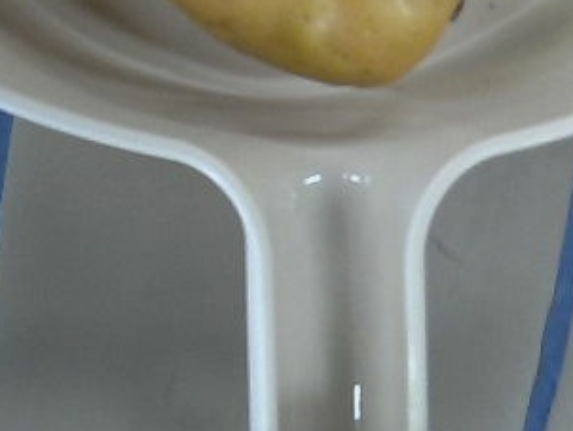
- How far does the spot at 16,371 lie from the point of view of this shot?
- About 35.4 cm.
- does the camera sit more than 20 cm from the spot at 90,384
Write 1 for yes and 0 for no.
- 1
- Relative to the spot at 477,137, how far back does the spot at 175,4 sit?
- About 4.8 cm.
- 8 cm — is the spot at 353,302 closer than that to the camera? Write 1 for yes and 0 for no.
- 0
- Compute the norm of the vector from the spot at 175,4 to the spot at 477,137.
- About 8.2 cm.
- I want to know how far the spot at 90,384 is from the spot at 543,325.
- About 18.6 cm.
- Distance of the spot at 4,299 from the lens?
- About 35.5 cm.
